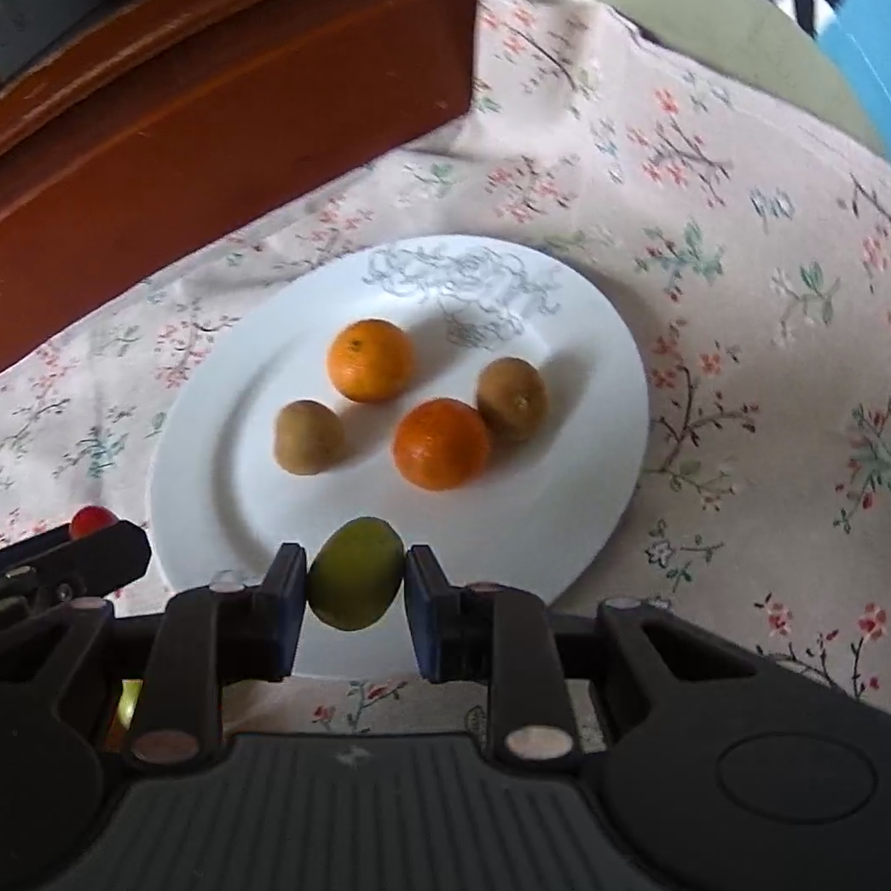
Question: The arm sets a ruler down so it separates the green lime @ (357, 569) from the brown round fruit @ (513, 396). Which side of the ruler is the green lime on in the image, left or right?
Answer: left

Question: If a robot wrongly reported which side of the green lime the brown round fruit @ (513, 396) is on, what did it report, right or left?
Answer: left

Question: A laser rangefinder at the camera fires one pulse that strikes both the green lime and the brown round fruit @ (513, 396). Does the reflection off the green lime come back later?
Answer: no

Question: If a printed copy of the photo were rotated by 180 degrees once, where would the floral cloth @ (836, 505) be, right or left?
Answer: left

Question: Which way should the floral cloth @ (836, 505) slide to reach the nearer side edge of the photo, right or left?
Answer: right

